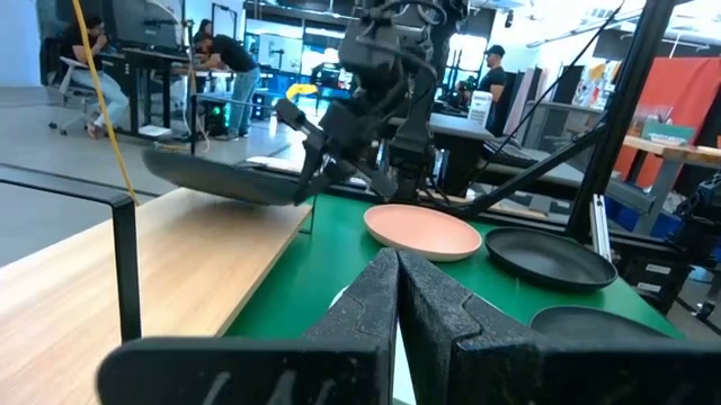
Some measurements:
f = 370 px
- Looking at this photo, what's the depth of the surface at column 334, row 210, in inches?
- 26.4 in
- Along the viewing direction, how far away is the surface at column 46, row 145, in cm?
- 328.2 cm
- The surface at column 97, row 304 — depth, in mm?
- 276 mm
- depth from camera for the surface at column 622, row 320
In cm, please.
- 41.8 cm
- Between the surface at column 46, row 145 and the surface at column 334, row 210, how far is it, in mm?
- 3890 mm
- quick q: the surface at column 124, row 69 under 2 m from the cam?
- No
